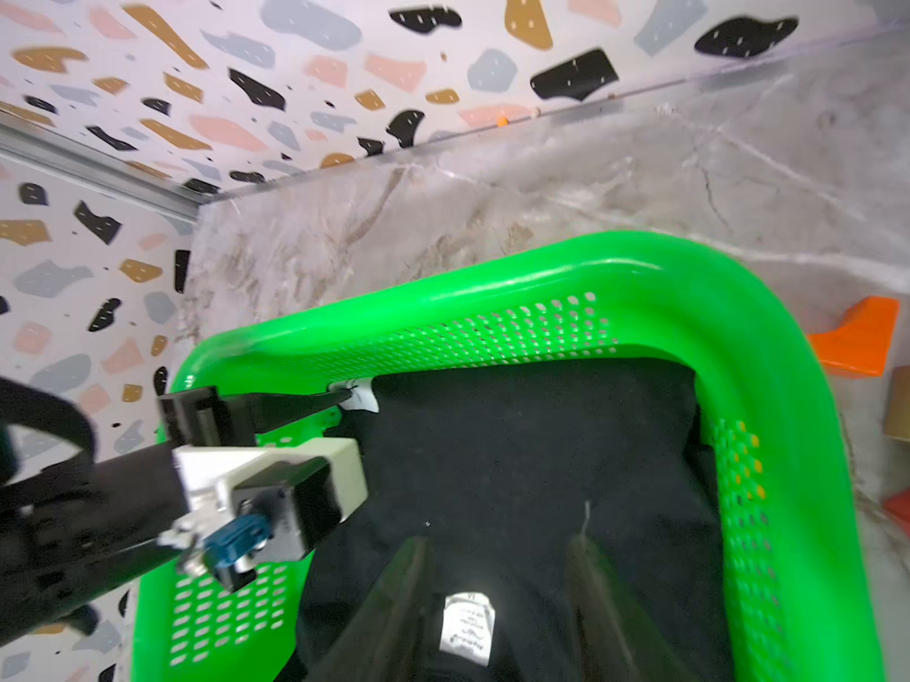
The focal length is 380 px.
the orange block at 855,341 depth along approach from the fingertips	7.6 cm
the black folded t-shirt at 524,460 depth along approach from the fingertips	9.3 cm
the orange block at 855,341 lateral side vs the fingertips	Right
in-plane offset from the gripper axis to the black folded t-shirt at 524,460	Right by 1.1 cm; down by 5.7 cm
